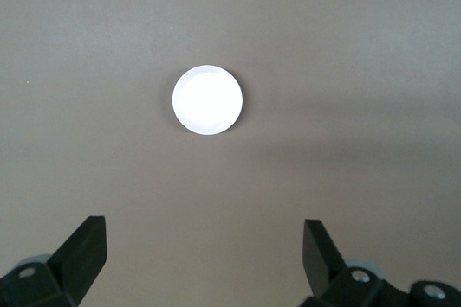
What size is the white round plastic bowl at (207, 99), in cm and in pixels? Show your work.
Real size ≈ 12.2 cm
Opposite edges: (172, 99), (242, 99)
Size in the image = 242 - 172 = 70 px
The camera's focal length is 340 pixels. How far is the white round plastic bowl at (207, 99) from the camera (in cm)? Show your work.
Distance = focal length · real size / size in the image = 340 · 12.2 / 70 = 59.3 cm
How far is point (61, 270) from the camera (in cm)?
11.5
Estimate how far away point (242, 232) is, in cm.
63.8
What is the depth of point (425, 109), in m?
0.606
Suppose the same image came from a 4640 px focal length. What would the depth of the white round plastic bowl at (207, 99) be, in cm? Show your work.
Distance = focal length · real size / size in the image = 4640 · 12.2 / 70 = 808.7 cm
